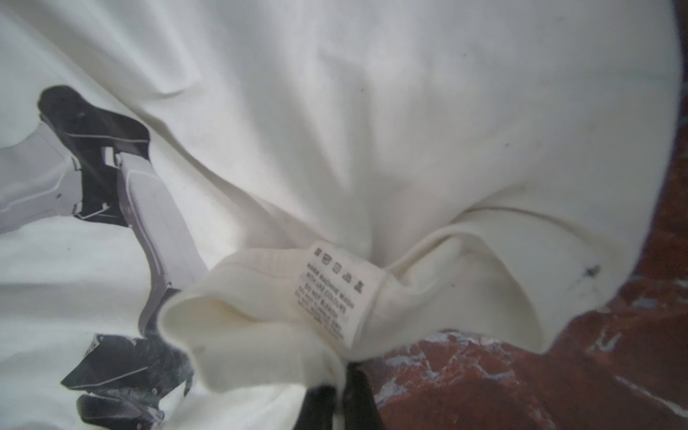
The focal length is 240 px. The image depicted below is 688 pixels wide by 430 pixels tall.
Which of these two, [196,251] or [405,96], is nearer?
[405,96]

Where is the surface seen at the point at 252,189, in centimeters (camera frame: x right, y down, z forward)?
(-3.5, -1.1, 10.2)

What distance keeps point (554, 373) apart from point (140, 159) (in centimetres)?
20.2

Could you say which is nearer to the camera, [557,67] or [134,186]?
[557,67]

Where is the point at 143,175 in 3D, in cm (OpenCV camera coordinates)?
(-8.5, -1.7, 10.8)

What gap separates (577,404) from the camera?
108 millimetres

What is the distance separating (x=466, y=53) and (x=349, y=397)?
0.11m

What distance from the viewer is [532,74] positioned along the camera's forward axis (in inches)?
3.19

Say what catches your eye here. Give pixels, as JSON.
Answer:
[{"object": "care label", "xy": [335, 290]}]

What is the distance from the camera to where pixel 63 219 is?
0.401 ft

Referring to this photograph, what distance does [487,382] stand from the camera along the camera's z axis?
113 mm

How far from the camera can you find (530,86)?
3.23 inches

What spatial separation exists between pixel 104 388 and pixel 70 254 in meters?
0.08

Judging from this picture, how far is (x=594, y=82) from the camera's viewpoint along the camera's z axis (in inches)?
3.14

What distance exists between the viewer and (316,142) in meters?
0.09

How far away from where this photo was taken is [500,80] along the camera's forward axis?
0.270ft

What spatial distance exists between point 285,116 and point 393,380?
0.12 meters
